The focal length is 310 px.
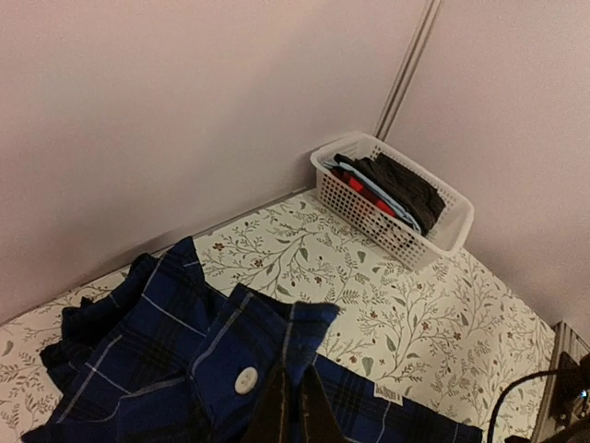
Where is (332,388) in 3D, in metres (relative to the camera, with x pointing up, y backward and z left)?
(-0.230, -0.380, -0.054)

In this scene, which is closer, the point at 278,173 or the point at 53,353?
the point at 53,353

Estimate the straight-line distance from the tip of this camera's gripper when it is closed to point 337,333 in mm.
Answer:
406

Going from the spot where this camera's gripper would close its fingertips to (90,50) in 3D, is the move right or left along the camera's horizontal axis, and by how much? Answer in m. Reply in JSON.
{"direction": "left", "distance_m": 0.202}

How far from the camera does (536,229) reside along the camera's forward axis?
605mm

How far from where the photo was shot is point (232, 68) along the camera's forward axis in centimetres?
38.3

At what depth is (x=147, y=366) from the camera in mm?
315

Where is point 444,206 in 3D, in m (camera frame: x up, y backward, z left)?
(0.027, -0.702, -0.371)

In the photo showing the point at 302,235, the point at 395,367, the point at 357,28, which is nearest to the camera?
the point at 395,367

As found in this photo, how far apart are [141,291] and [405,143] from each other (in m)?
0.735

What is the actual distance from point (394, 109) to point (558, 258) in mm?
580

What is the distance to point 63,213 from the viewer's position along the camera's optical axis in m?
0.325

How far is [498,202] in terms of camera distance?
66.6 cm

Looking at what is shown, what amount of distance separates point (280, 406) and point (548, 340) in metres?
0.822

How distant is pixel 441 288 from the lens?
0.594m

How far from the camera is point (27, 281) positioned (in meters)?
0.329

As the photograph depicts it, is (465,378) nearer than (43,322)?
No

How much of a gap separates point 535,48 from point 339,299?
675 millimetres

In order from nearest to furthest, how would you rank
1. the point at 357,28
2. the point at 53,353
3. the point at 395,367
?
the point at 53,353, the point at 395,367, the point at 357,28

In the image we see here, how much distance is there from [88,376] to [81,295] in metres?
0.160

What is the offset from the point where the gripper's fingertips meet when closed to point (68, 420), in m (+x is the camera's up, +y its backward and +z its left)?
(-0.113, -0.079, 0.182)

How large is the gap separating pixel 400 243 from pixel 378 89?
14.41 inches

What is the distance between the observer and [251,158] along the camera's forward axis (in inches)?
20.92

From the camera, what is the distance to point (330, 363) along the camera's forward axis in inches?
16.34

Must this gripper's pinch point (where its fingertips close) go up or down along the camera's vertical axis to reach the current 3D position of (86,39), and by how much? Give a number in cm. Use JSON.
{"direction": "up", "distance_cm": 22.6}

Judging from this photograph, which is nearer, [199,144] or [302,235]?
[199,144]

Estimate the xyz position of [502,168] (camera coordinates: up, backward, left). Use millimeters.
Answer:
(117, -631, -505)
